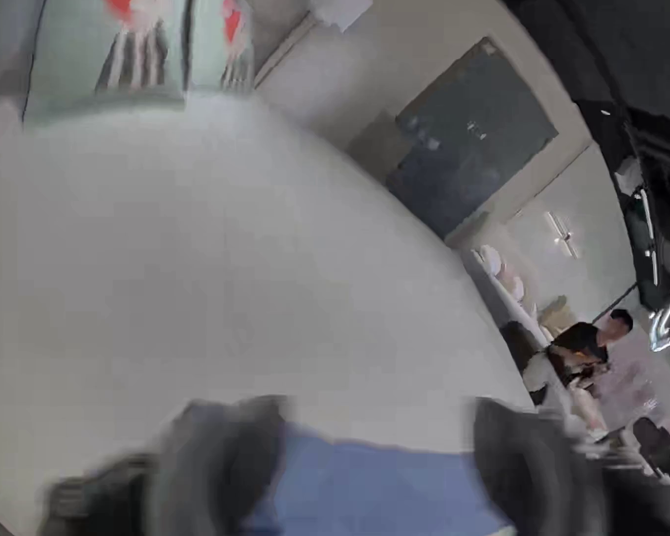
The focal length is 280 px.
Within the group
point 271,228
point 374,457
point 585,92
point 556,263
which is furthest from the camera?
point 556,263

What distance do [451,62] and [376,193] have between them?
7.055 ft

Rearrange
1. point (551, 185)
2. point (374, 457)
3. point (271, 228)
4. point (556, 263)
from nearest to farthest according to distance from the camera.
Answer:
point (374, 457) → point (271, 228) → point (551, 185) → point (556, 263)

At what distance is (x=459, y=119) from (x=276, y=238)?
285.3 centimetres

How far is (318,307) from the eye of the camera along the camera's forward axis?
39.5 centimetres

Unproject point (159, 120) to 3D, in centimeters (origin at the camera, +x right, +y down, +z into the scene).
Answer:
(-35.3, -28.3, 43.7)

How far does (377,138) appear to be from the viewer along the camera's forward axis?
1893mm

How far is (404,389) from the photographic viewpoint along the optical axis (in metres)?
0.385

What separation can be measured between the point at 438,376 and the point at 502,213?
3.248 meters

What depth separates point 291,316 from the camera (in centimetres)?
34.7

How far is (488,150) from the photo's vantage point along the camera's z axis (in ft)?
8.525

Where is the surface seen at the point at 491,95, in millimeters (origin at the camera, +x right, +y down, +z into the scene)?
(1548, -1853, 2256)

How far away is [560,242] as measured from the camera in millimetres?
3084

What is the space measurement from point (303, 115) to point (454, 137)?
61.67 inches

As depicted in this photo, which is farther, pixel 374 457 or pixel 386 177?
pixel 386 177

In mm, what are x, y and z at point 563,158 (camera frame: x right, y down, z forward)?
(2730, -1411, 2482)

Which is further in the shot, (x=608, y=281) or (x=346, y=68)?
(x=608, y=281)

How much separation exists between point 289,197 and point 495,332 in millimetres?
979

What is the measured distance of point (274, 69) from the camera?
2.250 m

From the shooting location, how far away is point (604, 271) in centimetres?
327.0

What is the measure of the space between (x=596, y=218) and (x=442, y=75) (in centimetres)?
306.3

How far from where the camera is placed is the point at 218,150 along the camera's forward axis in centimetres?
51.6

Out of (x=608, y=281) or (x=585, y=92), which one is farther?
(x=608, y=281)
